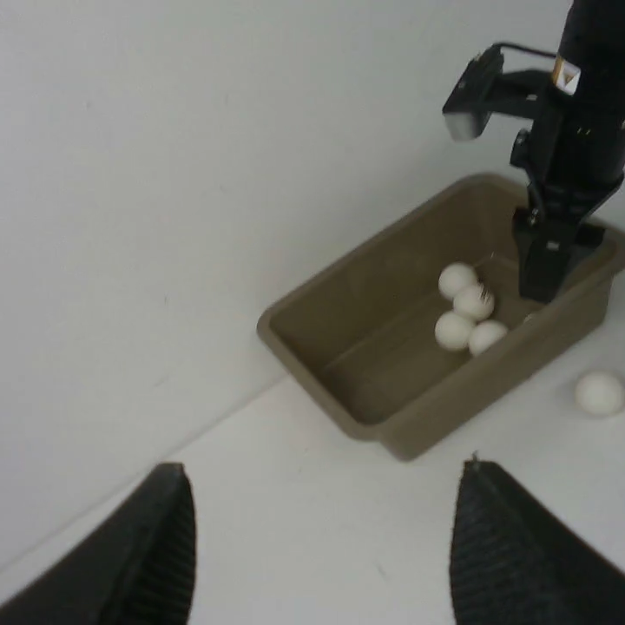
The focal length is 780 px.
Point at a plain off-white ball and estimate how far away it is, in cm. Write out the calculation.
Location: (601, 389)
Opposite edges: (601, 371), (601, 415)
Apparent size = 415 - 371 = 44 px
True size: about 3.5 cm
Depth = focal length * true size / apparent size = 780 * 3.5 / 44 = 62.0 cm
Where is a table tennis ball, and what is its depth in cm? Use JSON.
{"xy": [455, 326], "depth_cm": 74.3}
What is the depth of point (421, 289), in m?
0.83
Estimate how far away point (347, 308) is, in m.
0.80
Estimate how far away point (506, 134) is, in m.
0.83
